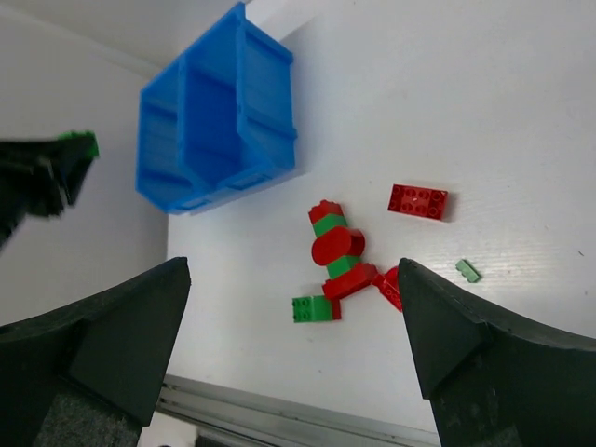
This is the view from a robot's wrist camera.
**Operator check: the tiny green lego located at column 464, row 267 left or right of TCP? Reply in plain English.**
Relative to the gripper, the tiny green lego located at column 464, row 267 is on the right.

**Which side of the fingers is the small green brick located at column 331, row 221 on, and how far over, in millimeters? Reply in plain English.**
The left/right displacement of the small green brick located at column 331, row 221 relative to the tool tip is 36 millimeters right.

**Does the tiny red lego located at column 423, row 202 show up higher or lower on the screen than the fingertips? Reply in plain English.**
The tiny red lego located at column 423, row 202 is higher in the frame.

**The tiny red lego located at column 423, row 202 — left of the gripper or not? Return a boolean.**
false

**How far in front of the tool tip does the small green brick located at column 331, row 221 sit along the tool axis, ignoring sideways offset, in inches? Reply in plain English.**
The along-axis distance from the fingertips to the small green brick located at column 331, row 221 works out to 8.3 inches.

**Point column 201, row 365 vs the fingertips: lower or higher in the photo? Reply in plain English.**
In the photo, point column 201, row 365 appears lower than the fingertips.

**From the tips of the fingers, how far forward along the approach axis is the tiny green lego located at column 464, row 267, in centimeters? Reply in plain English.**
The approach depth from the fingertips to the tiny green lego located at column 464, row 267 is about 12.2 centimeters.

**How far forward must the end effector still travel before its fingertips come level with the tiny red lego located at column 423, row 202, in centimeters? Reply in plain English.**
The forward offset of the tiny red lego located at column 423, row 202 from the gripper's fingertips along the approach axis is 18.6 centimeters.

